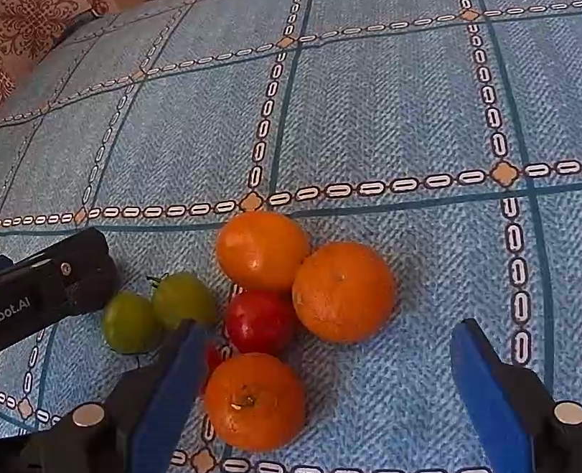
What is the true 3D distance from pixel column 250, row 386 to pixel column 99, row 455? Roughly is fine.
~3 inches.
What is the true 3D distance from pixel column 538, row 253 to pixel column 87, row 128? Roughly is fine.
~13 inches.
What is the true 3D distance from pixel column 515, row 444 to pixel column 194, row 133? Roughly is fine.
~10 inches.
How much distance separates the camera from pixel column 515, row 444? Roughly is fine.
~3 inches.
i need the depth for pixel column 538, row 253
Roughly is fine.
~6 inches.
